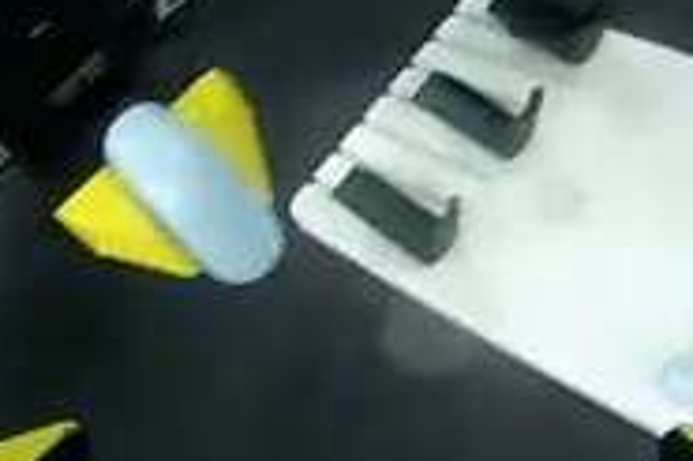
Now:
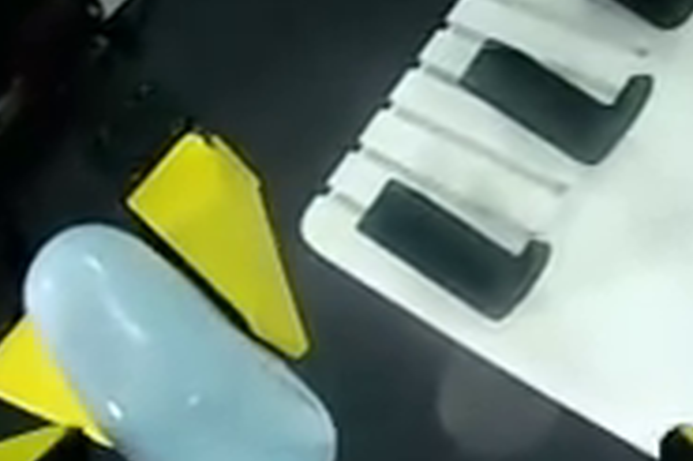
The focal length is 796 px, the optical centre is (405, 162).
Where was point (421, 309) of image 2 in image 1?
[372, 263]
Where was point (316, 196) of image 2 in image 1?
[303, 185]
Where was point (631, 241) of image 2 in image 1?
[533, 213]
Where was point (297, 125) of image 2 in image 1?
[294, 138]
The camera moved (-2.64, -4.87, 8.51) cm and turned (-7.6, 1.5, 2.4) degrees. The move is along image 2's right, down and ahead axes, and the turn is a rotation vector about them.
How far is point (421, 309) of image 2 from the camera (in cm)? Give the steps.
Match in image 1: (372, 263)
Lens distortion: small
With the camera's turn undone = (372, 263) rotated by (7.6, -1.5, -2.4) degrees = (353, 159)
Disparity in y = 159 - 309 = -150 px
Pixels from centre = 159 - 162 = -3 px
Depth = (focal length * move down - pixels from centre * move ahead) / disparity = (796 * (-4.87) - (-3) * 8.51) / (-150) = (-3876.52 - (-25.53)) / (-150) = -3850.99 / (-150) = 25.7 cm
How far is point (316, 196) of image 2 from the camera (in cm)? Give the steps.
Match in image 1: (303, 185)
Lens distortion: small
With the camera's turn undone = (303, 185) rotated by (7.6, -1.5, -2.4) degrees = (280, 84)
Disparity in y = 84 - 196 = -112 px
Pixels from centre = 84 - 162 = -78 px
Depth = (focal length * move down - pixels from centre * move ahead) / disparity = (796 * (-4.87) - (-78) * 8.51) / (-112) = (-3876.52 - (-663.78)) / (-112) = -3212.74 / (-112) = 28.7 cm
